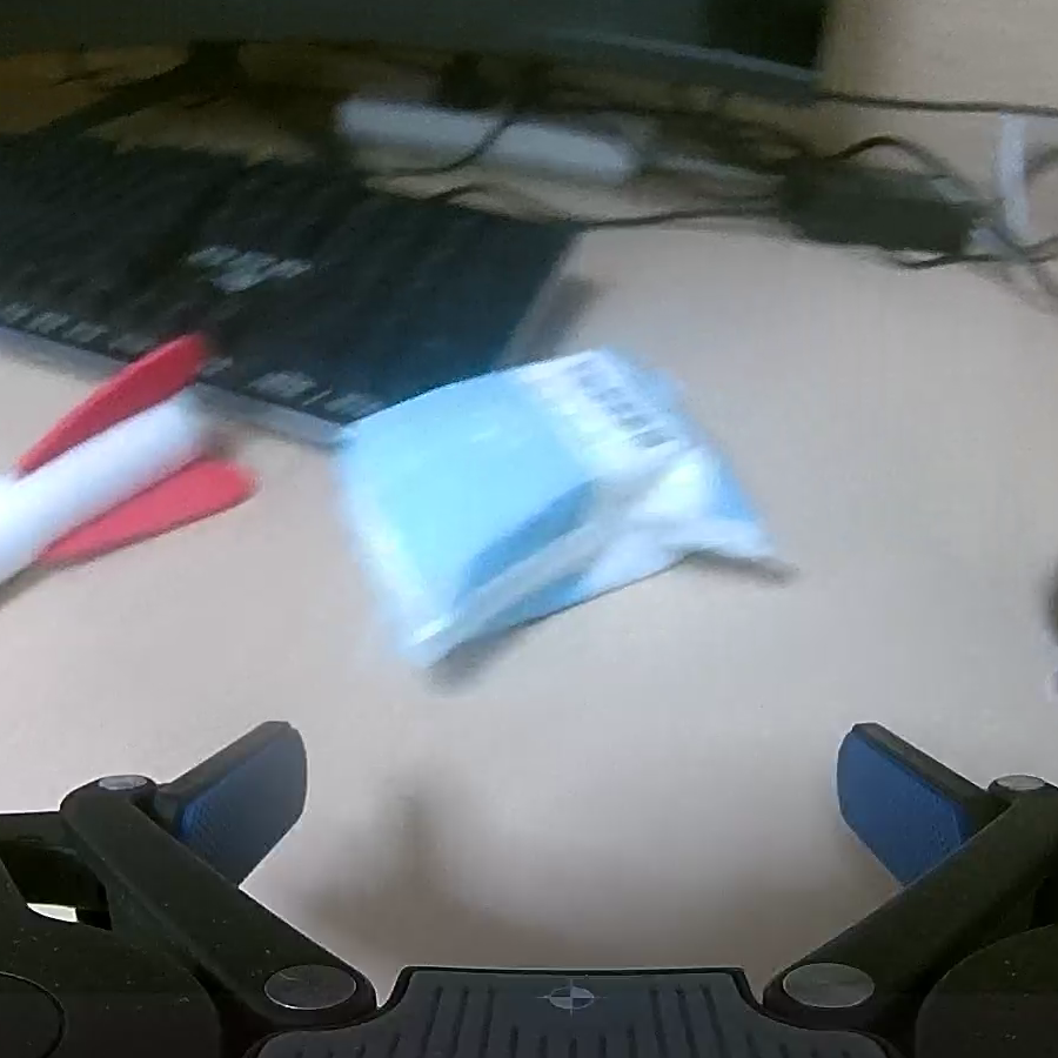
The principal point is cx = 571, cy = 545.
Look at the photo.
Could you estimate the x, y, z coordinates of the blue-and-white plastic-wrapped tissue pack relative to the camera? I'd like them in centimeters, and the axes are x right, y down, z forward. -1.6, -0.5, 22.2
